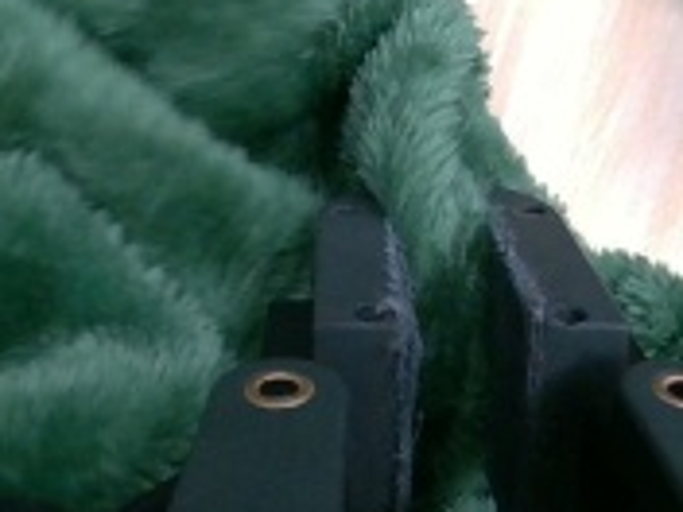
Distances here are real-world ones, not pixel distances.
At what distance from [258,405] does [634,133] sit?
0.485 feet

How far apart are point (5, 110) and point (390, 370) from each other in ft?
0.168

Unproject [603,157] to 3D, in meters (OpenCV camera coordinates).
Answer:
(0.059, -0.022, 0.187)

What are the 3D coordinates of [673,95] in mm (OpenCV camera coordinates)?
(81, -39, 201)

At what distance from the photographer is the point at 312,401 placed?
7.1 cm

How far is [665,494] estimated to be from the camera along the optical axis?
62mm

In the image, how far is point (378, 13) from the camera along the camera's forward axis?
11.3 centimetres

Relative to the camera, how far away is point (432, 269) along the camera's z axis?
0.325 feet

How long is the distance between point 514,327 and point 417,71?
0.041 m

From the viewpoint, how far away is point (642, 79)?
202mm

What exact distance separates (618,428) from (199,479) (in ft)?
0.114

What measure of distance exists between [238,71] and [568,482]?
0.211ft

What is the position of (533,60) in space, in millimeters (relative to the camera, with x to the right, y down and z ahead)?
(46, -47, 197)

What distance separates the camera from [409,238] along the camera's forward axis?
0.331 feet

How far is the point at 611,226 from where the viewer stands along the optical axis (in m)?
0.178

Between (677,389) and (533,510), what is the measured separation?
18 millimetres

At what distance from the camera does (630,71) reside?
202 millimetres

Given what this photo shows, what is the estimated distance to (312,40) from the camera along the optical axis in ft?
0.365
